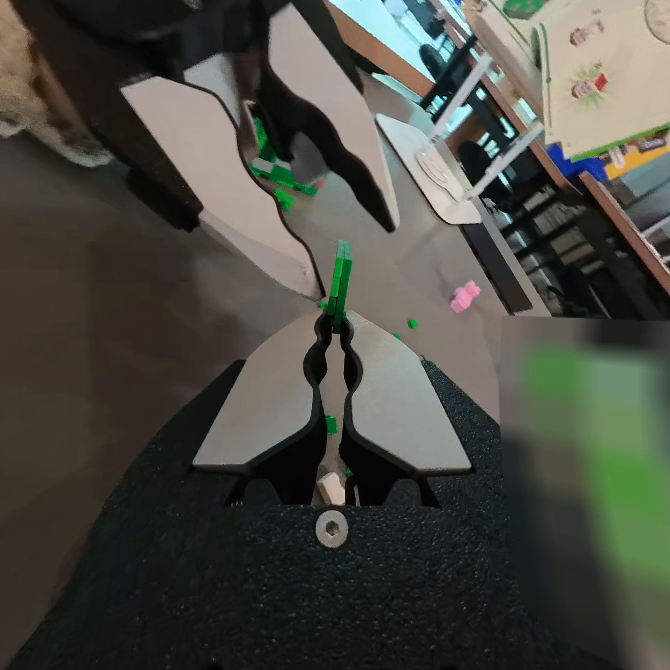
(1) Quick one: depth of the grey table at column 109, row 326 in centimetres?
Solution: 14.1
(2) How far from the camera would you say the spot at pixel column 565, row 136 is in centimetres?
Solution: 30.3
(3) Estimate the distance from the camera to the spot at pixel column 429, row 110. Give it in centimetres.
Solution: 199.2
(4) What's the range from the camera to the spot at pixel column 95, row 277 in centimetres?
Solution: 14.7
(5) Distance of the spot at pixel column 531, row 44 from camera < 10 cm?
Solution: nope
